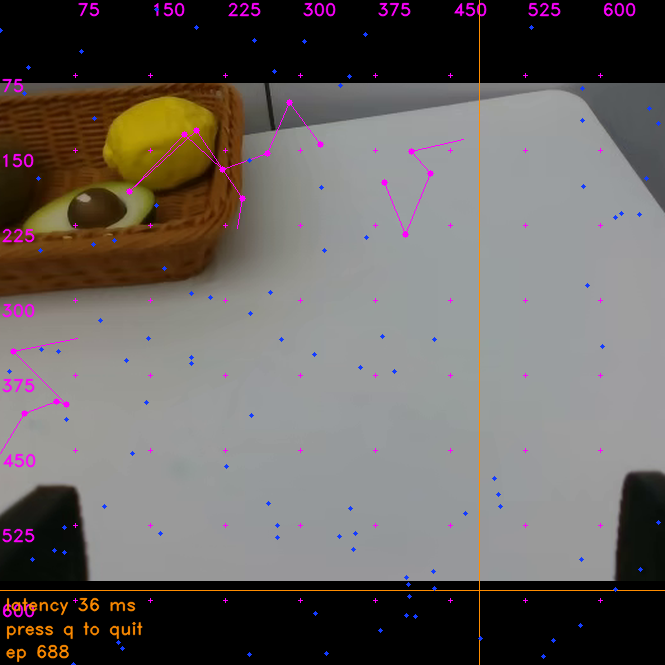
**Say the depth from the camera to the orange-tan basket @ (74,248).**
49.5 cm

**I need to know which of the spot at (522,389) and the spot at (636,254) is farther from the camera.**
The spot at (636,254)

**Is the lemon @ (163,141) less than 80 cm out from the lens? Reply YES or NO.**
YES

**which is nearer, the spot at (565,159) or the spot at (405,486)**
The spot at (405,486)

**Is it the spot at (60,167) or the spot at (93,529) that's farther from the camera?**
The spot at (60,167)

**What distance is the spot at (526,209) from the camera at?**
58.0 cm

